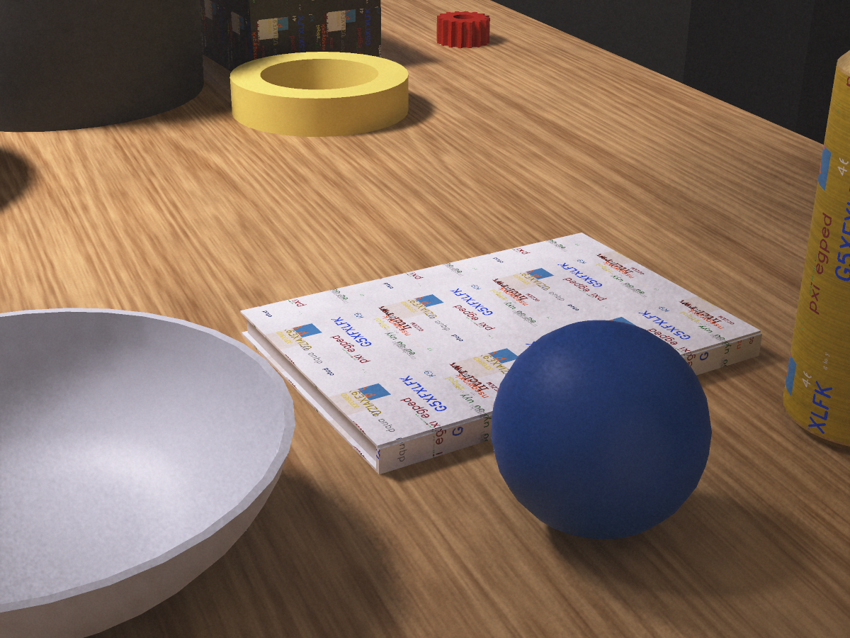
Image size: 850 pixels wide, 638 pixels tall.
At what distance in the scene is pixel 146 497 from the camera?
0.39 meters

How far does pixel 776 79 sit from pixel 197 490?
2062mm

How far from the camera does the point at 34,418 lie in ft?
1.35

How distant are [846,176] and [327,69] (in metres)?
0.49

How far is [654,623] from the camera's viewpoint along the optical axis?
342mm

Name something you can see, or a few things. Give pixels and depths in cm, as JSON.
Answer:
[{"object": "book", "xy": [462, 337], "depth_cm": 47.6}]

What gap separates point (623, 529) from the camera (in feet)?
1.16

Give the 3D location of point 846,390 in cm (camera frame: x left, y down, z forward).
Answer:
(-14.3, 2.4, 41.2)

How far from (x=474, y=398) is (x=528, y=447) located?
8.5 cm

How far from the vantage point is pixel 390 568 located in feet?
1.19

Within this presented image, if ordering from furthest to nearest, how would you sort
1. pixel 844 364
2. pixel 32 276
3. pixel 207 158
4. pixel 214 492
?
pixel 207 158 → pixel 32 276 → pixel 844 364 → pixel 214 492

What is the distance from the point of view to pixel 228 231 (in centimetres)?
60.1

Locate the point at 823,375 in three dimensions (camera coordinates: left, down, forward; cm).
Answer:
(-13.7, 1.9, 41.6)

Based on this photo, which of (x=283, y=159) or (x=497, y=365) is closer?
(x=497, y=365)

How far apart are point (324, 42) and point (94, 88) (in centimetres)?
18.1

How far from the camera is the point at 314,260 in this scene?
1.868 ft

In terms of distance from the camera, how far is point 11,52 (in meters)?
0.72

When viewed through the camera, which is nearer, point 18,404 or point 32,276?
point 18,404
